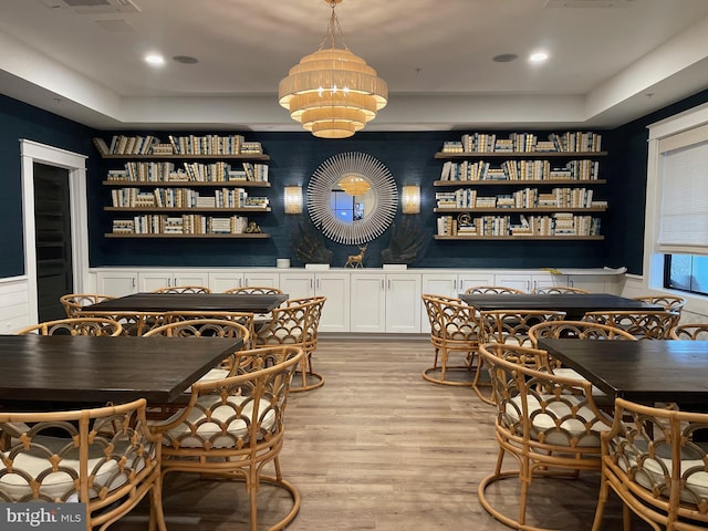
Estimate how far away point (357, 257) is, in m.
6.602
